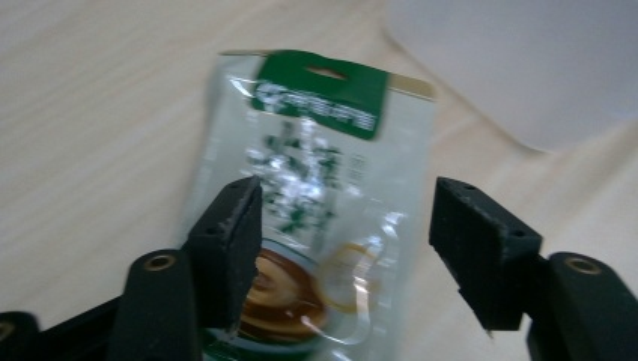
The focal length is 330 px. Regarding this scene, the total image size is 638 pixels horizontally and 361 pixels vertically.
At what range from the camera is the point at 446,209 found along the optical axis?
95mm

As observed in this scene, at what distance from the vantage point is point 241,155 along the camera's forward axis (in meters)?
0.170

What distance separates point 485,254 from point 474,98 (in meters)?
0.140

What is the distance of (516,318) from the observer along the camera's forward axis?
0.247 ft

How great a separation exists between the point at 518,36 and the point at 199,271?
232mm

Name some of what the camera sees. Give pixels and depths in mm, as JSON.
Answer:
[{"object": "bag", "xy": [316, 203], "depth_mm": 158}]

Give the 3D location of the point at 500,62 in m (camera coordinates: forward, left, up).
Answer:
(0.199, -0.111, 0.073)

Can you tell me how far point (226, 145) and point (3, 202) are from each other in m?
0.121

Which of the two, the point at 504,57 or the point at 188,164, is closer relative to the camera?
the point at 188,164

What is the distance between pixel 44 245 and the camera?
16.2 cm

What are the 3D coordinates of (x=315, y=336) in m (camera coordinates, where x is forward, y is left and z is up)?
(0.137, 0.002, -0.065)

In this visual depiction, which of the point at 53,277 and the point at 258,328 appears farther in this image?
the point at 53,277

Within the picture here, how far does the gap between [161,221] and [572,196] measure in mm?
212

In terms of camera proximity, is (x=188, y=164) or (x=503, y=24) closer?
(x=188, y=164)

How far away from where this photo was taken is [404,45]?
0.204 meters

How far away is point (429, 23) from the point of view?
210 mm

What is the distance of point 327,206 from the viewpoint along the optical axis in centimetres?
15.9

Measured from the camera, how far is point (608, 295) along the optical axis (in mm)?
57
